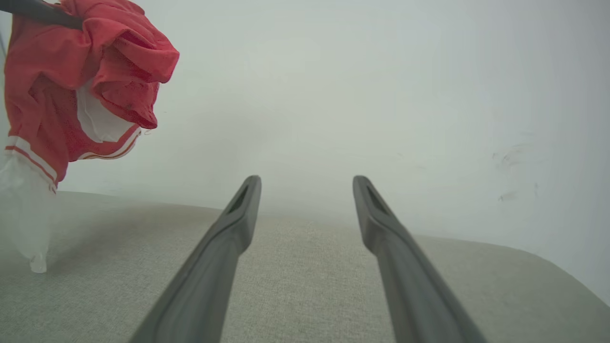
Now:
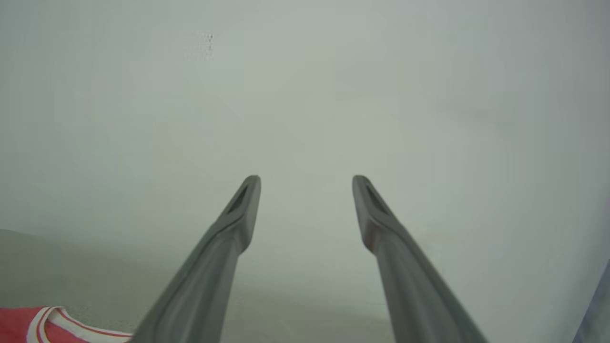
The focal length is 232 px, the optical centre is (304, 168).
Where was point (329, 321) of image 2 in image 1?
hidden
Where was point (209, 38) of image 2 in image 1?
out of view
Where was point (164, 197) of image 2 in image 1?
[210, 145]
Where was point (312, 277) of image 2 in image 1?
hidden
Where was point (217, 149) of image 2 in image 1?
[254, 84]
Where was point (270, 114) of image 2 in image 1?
[308, 29]
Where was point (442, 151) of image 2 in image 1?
[535, 41]
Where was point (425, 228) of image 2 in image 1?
[510, 144]
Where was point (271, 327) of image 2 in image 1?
[345, 256]
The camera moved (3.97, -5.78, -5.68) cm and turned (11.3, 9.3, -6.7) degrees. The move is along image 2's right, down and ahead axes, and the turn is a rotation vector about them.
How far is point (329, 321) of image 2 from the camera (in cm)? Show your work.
In image 1: hidden, so can't triangulate
Estimated depth ≈ 39.8 cm
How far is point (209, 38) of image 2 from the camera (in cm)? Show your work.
In image 1: out of view, so can't triangulate
Estimated depth ≈ 57.5 cm
